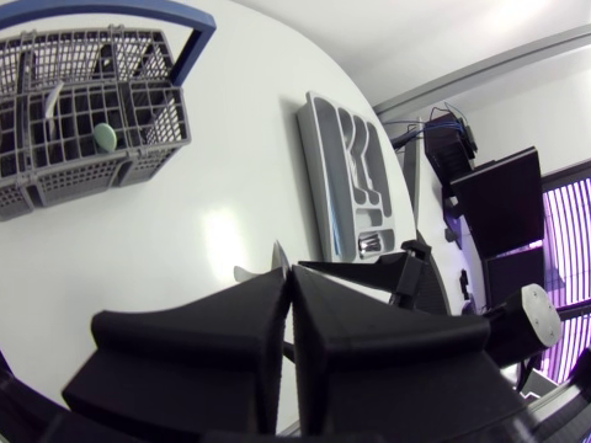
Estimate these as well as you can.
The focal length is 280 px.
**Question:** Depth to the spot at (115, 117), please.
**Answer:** 7.6 in

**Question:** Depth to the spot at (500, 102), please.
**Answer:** 60.5 in

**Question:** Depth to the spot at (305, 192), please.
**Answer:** 20.9 in

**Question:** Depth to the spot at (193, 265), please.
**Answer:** 13.5 in

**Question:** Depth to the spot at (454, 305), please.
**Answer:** 46.1 in

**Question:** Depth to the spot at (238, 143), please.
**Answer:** 17.2 in

